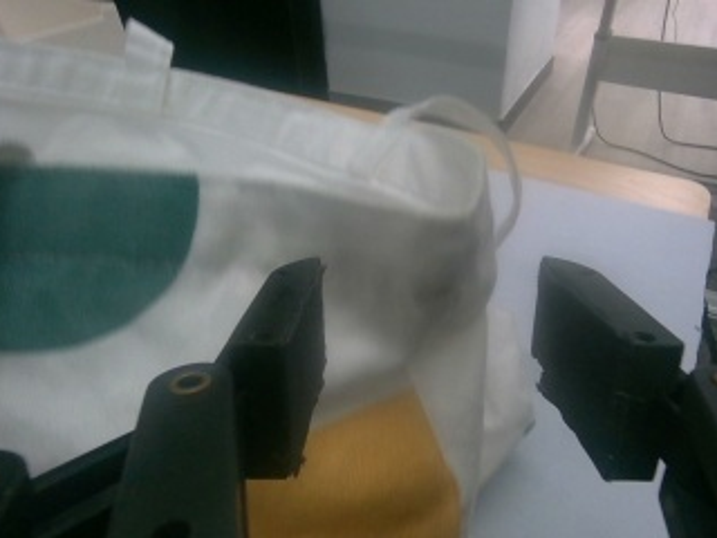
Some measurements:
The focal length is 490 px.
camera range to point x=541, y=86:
2.186 m.
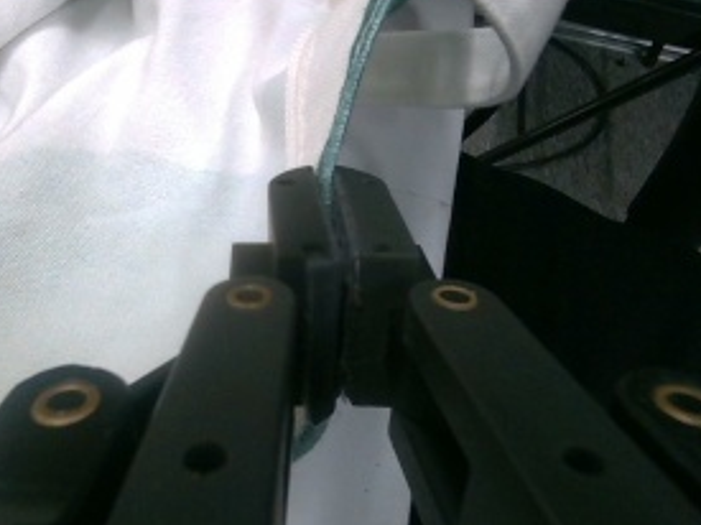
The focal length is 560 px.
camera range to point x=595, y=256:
0.344 m.
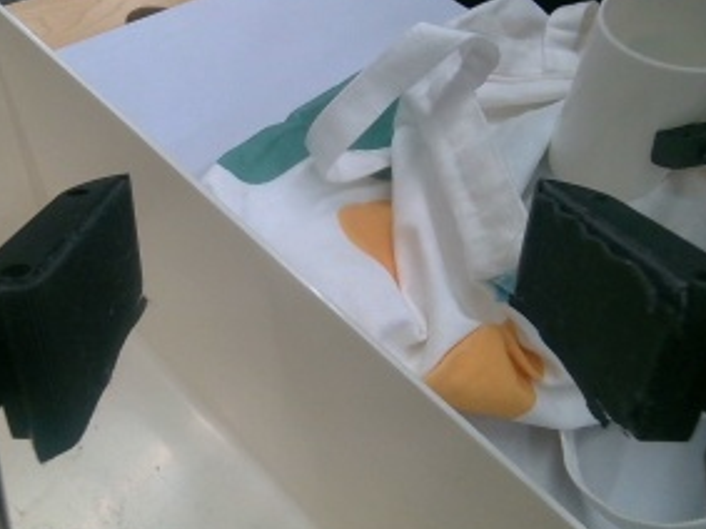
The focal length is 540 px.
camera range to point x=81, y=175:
0.197 m.
